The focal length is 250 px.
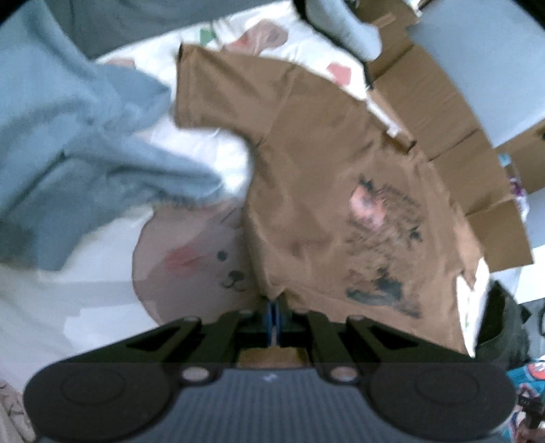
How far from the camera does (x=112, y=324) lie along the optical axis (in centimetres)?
19.5

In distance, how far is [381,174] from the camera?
43.3 centimetres

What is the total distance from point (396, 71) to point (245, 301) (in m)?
0.739

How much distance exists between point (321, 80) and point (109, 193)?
0.399m

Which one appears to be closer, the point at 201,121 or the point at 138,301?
the point at 138,301

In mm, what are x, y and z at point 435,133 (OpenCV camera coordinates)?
(483, -309, 578)

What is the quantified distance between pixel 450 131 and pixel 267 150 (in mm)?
600

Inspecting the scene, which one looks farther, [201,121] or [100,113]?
[201,121]

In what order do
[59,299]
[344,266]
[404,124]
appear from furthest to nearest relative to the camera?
[404,124], [344,266], [59,299]

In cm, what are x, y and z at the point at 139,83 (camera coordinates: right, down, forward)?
(-15.8, -18.6, 23.3)

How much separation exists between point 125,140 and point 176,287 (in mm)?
146

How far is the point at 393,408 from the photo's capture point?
42 mm

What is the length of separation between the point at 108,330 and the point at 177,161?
6.77 inches

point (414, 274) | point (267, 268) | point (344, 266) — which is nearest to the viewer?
point (267, 268)

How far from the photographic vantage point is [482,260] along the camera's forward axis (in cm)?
59.0

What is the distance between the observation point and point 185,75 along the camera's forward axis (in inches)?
11.56

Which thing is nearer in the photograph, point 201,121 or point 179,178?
point 179,178

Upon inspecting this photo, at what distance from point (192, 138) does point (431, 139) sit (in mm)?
676

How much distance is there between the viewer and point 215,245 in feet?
0.860

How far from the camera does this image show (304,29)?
39.5 cm

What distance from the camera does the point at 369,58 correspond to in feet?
1.546

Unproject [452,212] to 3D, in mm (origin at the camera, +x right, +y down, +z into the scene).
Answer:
(503, -73, 565)

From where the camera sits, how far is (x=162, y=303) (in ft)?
0.731
